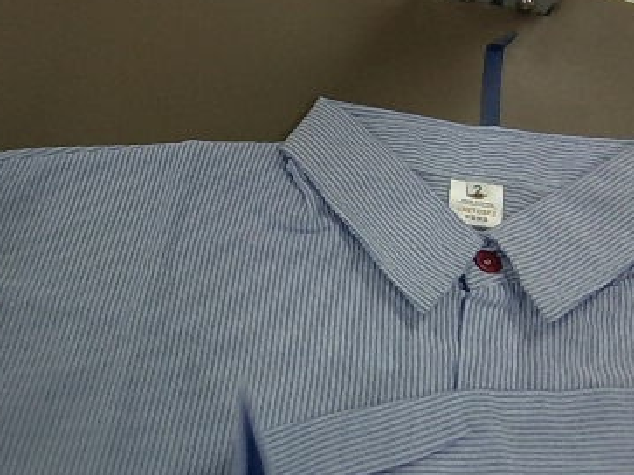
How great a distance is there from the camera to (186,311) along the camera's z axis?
342mm

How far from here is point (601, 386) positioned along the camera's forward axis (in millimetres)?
351

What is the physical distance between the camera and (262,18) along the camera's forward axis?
1.452 ft

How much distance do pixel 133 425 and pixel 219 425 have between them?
34mm

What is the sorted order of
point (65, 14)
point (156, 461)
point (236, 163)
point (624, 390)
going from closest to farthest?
point (156, 461) → point (624, 390) → point (236, 163) → point (65, 14)

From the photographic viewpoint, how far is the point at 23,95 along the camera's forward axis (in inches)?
15.49

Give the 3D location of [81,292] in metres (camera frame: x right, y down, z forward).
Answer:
(-0.101, 0.024, 0.340)

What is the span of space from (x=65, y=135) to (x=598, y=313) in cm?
26.1

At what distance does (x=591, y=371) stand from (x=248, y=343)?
0.15 meters

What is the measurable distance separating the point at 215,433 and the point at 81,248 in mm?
103

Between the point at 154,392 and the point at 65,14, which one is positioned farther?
the point at 65,14

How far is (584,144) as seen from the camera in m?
0.42

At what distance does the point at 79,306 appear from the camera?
13.22 inches

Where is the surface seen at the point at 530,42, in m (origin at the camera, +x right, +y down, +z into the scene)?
(0.117, -0.108, 0.458)

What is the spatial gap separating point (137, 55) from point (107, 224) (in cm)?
10.6

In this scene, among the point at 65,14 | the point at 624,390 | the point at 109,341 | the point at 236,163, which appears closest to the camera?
the point at 109,341

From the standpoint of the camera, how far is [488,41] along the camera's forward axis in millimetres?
454

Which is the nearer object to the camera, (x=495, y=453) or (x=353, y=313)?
(x=495, y=453)

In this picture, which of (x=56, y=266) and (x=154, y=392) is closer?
(x=154, y=392)

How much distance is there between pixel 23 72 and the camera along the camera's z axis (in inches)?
15.78

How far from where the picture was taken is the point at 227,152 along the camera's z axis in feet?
1.27

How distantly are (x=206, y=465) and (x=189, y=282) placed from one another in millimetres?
82

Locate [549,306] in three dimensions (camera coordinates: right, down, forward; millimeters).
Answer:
(100, 30, 359)
